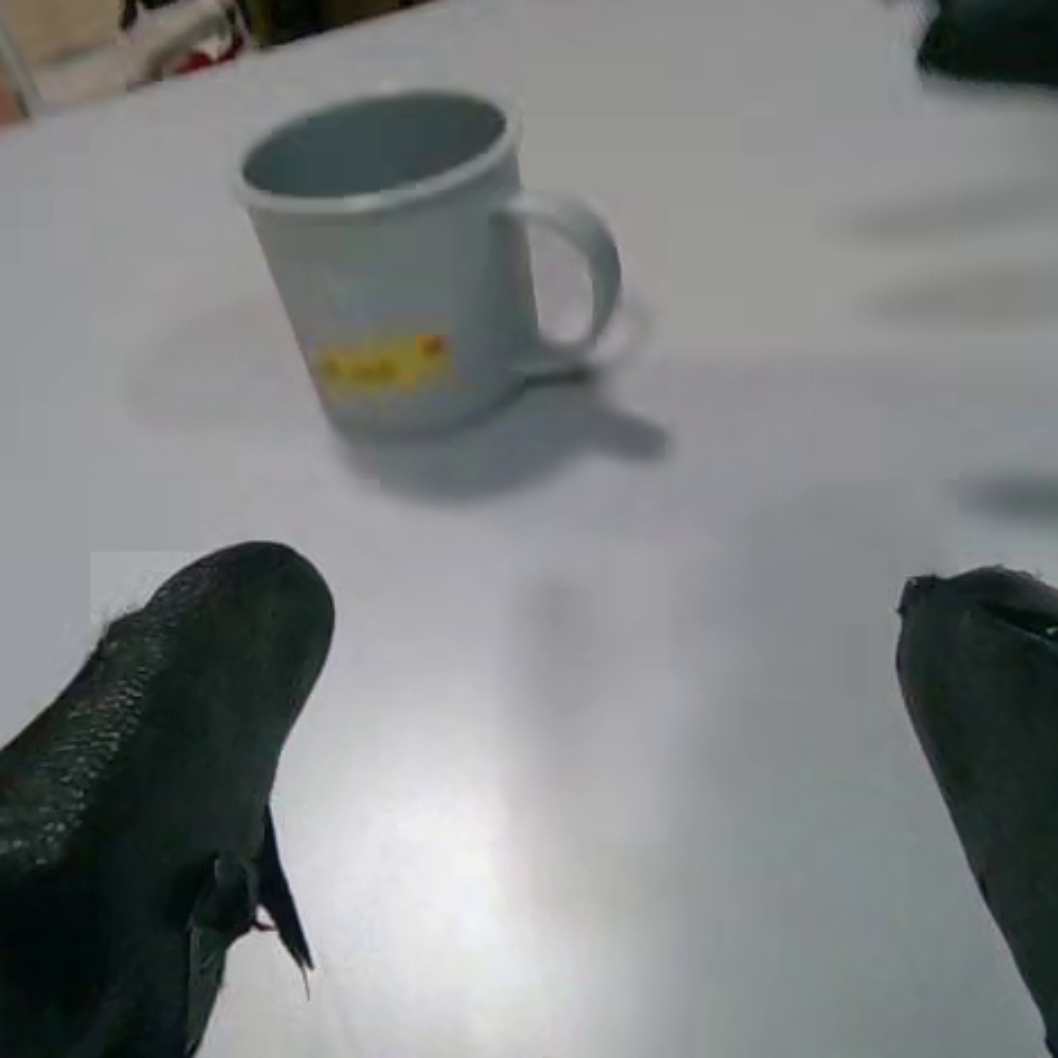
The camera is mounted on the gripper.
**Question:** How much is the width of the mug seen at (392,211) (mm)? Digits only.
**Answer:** 87

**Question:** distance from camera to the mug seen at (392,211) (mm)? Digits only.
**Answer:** 237

